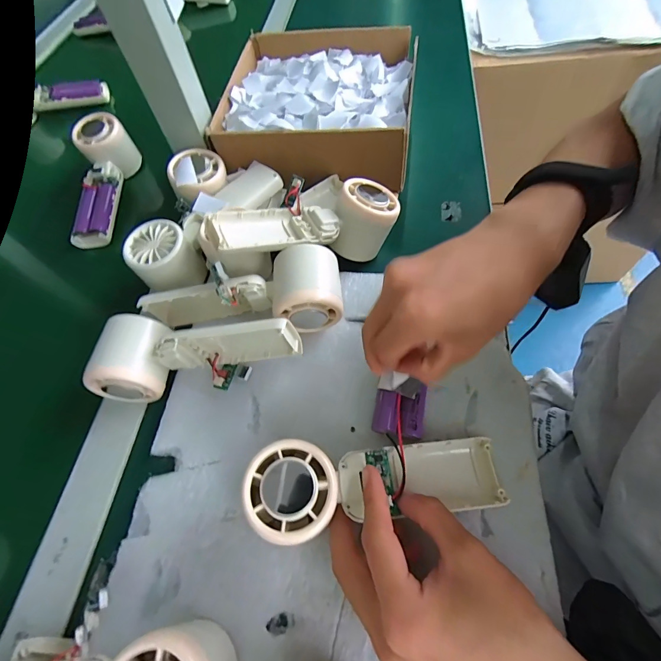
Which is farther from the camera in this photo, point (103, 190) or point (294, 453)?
point (103, 190)

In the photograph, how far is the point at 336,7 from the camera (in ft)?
2.769

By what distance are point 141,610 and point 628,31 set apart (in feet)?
4.120

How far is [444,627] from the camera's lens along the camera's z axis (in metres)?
0.162

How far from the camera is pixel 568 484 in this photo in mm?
319

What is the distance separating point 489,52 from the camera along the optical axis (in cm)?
66.5

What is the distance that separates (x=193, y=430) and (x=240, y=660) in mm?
144

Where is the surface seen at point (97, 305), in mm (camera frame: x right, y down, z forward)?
(-450, -47, 698)

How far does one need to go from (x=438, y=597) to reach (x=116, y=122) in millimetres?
544

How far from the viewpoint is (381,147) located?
13.98 inches

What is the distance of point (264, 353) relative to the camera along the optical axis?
28.7 cm

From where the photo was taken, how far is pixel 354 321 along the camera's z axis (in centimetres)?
31.9

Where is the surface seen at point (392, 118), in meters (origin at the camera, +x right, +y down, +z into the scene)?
(0.062, -0.213, 0.363)

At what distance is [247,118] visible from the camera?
0.370 metres

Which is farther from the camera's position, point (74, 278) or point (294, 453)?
point (74, 278)

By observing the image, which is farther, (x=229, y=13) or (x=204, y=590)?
(x=229, y=13)

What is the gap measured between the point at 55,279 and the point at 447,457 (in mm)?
733

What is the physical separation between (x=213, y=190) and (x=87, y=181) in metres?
0.182

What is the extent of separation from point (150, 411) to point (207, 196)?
0.673 ft

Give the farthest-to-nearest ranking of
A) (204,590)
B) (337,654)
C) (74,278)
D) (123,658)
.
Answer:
(74,278) > (204,590) > (337,654) > (123,658)

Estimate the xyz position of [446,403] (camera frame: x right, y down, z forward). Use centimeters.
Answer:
(8.7, 5.5, 27.4)

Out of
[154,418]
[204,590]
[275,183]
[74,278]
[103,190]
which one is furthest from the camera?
[74,278]

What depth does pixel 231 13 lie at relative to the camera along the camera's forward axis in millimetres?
709
